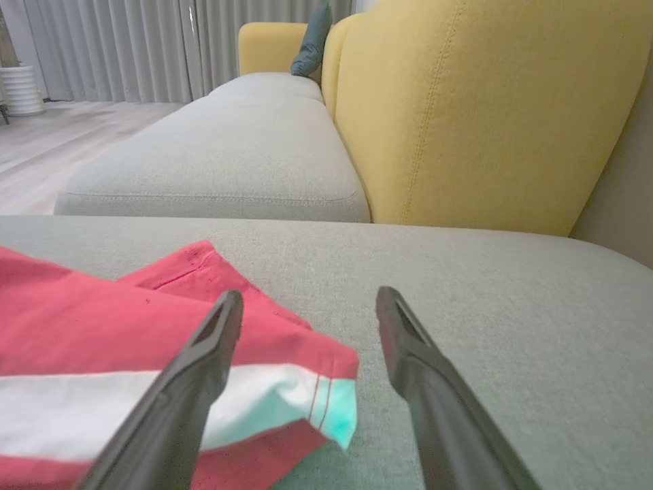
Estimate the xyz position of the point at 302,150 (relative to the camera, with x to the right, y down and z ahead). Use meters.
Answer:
(-0.052, -0.196, 0.718)

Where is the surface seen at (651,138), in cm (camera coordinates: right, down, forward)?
(42.6, -14.0, 45.9)

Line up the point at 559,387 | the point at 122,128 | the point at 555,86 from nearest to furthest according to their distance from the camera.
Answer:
1. the point at 559,387
2. the point at 555,86
3. the point at 122,128

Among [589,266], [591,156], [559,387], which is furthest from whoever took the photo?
[591,156]

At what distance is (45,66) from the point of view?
10.393 ft

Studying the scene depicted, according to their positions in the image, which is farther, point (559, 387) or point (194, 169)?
point (194, 169)

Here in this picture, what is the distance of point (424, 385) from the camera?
2.89 inches

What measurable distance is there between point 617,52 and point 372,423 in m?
0.54

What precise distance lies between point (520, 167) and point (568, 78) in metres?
0.12

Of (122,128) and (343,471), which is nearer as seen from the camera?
(343,471)

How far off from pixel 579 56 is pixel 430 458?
21.23 inches

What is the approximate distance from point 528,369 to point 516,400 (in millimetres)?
30

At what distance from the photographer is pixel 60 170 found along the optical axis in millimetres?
1579

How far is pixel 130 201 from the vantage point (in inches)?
21.20

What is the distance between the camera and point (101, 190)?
541 millimetres

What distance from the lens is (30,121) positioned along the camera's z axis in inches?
97.47

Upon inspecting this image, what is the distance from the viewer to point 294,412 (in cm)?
12.5

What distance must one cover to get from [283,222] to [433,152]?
242 mm

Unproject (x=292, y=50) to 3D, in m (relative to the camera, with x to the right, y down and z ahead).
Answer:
(-0.244, -1.350, 2.424)

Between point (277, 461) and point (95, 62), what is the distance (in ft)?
13.82

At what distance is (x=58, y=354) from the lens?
5.43 inches

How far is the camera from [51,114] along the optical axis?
269.4 cm

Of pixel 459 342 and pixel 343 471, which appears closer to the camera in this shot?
pixel 343 471
